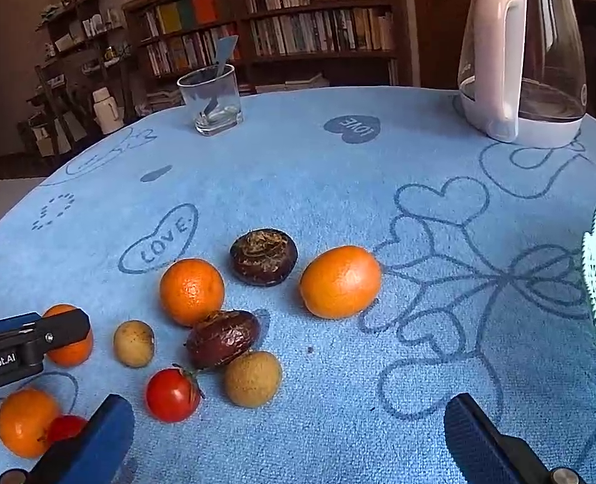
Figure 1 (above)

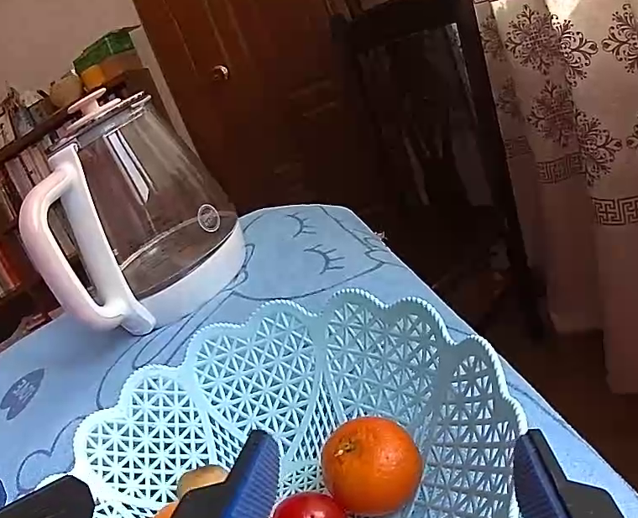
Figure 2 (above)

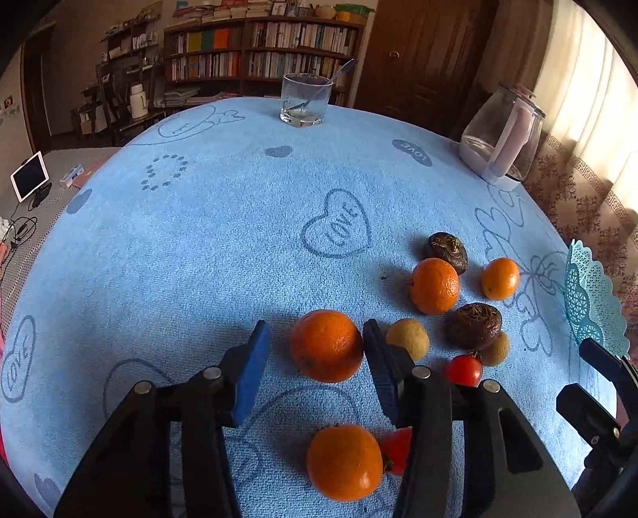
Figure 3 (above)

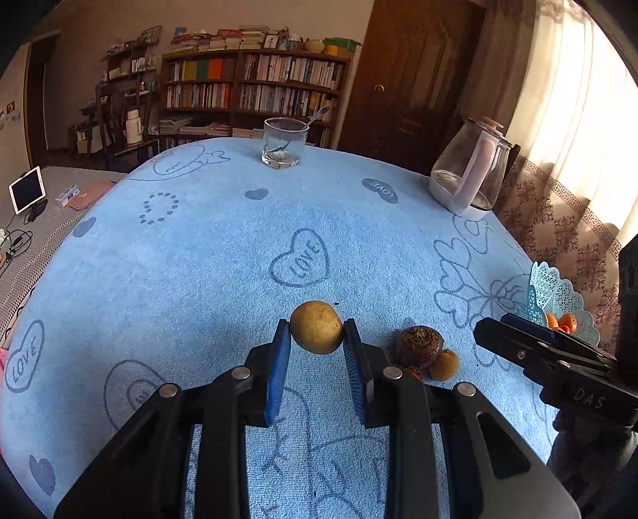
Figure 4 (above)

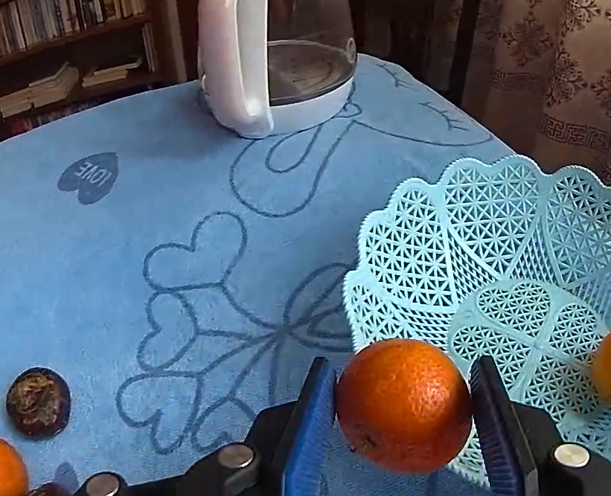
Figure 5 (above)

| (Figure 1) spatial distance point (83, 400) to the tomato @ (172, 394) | 7.4 centimetres. |
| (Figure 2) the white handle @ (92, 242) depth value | 39.3 centimetres. |
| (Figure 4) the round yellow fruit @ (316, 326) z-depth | 11.0 centimetres. |
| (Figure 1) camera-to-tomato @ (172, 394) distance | 16.2 centimetres. |
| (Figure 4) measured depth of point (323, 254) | 25.7 centimetres. |
